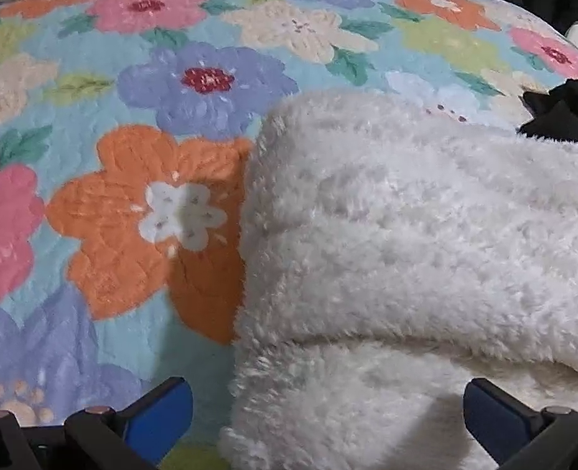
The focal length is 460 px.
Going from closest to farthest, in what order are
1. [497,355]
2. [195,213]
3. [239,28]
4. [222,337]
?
[497,355] < [222,337] < [195,213] < [239,28]

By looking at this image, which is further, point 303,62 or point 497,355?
point 303,62

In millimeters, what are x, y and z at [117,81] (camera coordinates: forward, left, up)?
(380, 153, 137)

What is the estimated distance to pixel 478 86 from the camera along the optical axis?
17.74 inches

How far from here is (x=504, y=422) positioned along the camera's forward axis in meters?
0.10

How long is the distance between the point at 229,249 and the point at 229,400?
0.09m

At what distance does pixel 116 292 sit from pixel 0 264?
0.08 metres

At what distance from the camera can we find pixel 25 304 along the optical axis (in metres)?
0.23

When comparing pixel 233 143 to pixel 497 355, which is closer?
pixel 497 355

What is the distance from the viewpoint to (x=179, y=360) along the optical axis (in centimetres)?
22.7

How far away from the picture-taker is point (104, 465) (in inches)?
2.80

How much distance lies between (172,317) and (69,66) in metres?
0.30

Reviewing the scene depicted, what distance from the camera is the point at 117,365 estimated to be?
22.1 cm

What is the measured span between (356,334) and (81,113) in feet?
1.01

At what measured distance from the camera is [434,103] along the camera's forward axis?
1.348ft

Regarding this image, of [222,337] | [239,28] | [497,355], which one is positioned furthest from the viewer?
[239,28]

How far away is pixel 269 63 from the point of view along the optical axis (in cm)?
42.5

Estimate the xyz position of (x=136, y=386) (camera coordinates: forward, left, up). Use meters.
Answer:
(0.215, 0.077, -0.074)

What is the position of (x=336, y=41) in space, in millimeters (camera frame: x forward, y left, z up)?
(476, -48, 211)

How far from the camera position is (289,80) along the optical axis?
0.41 meters

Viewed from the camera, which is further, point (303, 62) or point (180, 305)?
point (303, 62)

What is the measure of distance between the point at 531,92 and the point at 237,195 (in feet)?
1.19

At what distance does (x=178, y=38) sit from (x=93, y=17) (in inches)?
5.26
